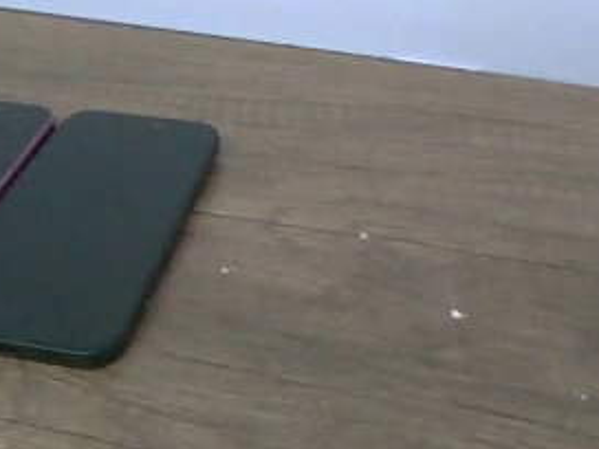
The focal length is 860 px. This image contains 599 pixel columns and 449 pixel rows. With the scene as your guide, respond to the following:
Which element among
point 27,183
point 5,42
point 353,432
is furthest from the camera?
point 5,42

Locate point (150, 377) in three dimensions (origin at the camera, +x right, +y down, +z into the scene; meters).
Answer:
(-0.047, 0.048, 0.270)

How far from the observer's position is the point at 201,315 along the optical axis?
0.295m

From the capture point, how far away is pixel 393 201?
1.179ft

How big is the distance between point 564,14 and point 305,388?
312mm

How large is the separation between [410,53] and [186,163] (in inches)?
8.29

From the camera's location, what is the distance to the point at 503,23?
1.627 ft

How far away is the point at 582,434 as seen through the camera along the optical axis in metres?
0.261

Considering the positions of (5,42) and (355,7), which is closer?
(5,42)

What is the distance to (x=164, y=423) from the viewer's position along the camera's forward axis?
0.837 feet

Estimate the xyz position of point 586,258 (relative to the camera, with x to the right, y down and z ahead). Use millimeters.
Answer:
(111, 13, 335)

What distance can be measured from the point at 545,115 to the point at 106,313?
25.3 centimetres

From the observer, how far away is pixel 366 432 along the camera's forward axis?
25.7cm

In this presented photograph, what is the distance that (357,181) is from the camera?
0.371m

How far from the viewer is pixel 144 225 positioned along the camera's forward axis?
322 mm

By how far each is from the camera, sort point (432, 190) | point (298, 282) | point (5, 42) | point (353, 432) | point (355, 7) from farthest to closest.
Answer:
point (355, 7)
point (5, 42)
point (432, 190)
point (298, 282)
point (353, 432)

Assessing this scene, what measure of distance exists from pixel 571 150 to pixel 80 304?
240mm

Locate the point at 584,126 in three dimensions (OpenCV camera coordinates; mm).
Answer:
(140, -48, 425)

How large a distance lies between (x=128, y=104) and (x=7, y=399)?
0.193 meters

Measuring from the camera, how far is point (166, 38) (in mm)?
483

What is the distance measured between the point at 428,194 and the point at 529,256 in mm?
53

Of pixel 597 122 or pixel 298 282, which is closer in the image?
pixel 298 282

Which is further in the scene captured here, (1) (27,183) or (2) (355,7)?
(2) (355,7)
